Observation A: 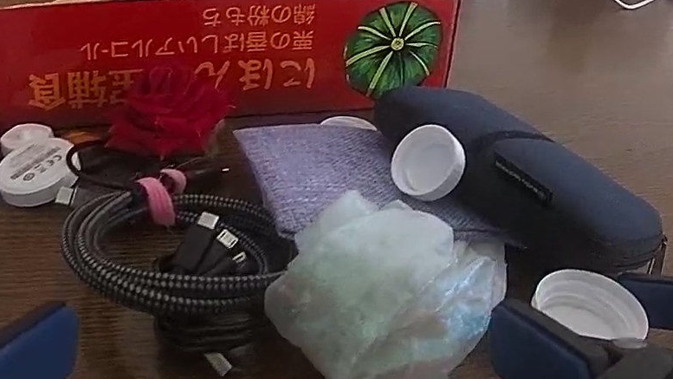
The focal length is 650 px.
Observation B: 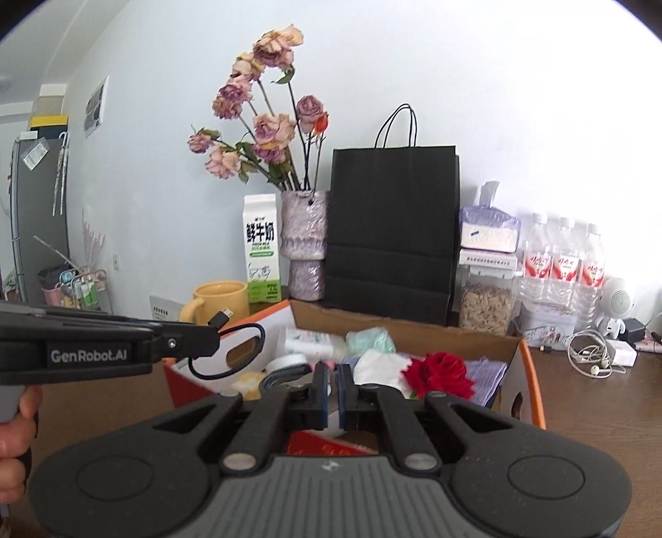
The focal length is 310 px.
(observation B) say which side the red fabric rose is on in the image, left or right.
right
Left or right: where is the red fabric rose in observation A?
left
